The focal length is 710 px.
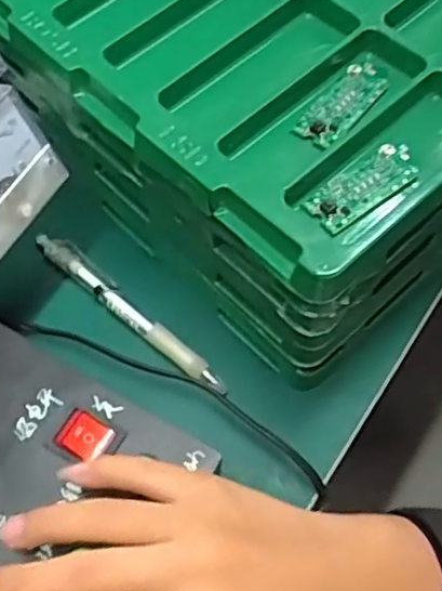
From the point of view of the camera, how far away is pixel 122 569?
0.251 m

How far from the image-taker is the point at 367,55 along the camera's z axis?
377 millimetres

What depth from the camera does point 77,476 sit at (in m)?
0.292

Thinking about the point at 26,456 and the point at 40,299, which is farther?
the point at 40,299

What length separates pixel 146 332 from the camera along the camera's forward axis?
0.395 meters

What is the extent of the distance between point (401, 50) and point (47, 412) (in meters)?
0.252

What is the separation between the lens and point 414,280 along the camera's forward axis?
0.397 m

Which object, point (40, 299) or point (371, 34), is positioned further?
point (40, 299)

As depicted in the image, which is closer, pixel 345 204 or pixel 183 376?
pixel 345 204

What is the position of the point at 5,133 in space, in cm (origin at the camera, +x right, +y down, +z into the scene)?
(-10.0, -7.5, 32.6)

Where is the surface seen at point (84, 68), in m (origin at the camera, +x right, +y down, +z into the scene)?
(-0.068, -0.113, 0.352)

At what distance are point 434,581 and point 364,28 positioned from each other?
26.3 cm

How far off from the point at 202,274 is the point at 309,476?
0.119 m

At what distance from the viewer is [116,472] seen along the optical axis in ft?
0.947

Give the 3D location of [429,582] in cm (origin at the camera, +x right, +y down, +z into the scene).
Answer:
(8.6, 11.8, 29.6)

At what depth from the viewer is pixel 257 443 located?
0.372 m

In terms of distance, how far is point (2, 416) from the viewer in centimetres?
32.5

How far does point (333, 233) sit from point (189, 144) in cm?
7.8

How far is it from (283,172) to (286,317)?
6.8cm

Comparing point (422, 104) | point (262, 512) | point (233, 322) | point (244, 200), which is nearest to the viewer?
point (262, 512)

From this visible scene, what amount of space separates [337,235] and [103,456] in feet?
0.463

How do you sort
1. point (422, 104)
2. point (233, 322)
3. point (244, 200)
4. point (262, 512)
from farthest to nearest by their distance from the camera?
point (233, 322) → point (422, 104) → point (244, 200) → point (262, 512)

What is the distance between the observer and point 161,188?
14.27 inches
